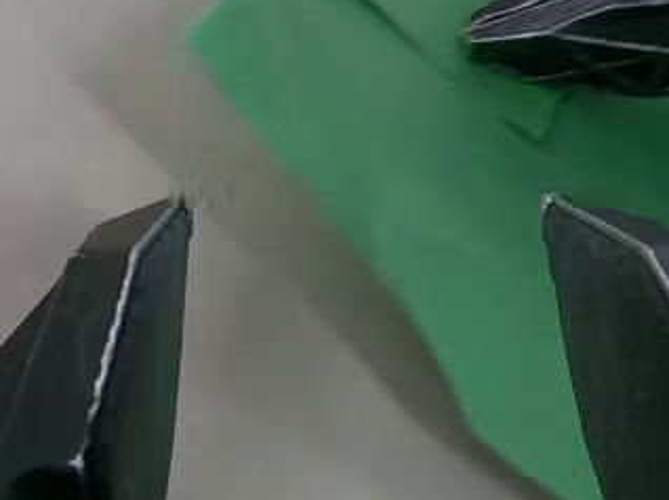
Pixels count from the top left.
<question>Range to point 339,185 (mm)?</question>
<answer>Depth: 147 mm.</answer>
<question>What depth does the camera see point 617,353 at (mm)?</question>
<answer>About 80 mm.</answer>
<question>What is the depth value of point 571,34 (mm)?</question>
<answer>The depth is 162 mm.</answer>
